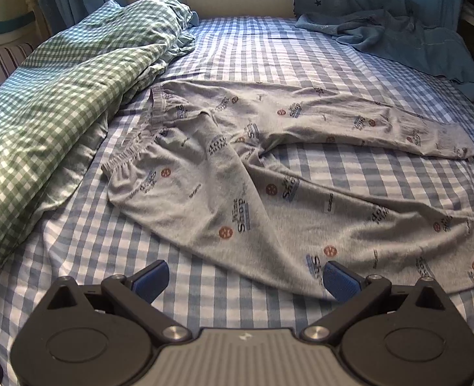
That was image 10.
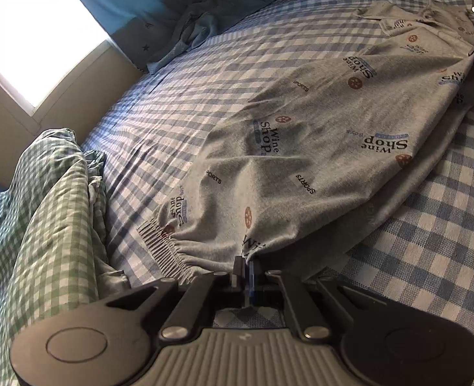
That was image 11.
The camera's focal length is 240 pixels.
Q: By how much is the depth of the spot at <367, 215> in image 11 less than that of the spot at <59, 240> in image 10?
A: 13.2 cm.
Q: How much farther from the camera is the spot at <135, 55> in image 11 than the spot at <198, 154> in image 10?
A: 57.2 cm.
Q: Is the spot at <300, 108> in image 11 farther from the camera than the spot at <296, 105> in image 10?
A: No.
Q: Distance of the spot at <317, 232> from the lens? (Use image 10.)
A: 29.6 cm.
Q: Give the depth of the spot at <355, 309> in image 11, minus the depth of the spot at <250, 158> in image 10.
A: -28.4 cm.
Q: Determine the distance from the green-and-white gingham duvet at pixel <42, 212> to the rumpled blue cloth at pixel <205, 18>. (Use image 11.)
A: 96.5 cm.
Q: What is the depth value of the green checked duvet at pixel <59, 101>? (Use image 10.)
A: 34.9 cm.
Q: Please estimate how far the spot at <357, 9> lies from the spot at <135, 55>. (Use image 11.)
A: 96.7 cm.
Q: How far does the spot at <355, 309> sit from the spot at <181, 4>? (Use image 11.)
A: 146.3 cm.
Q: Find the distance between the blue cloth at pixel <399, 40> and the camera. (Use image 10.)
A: 74.0 cm.
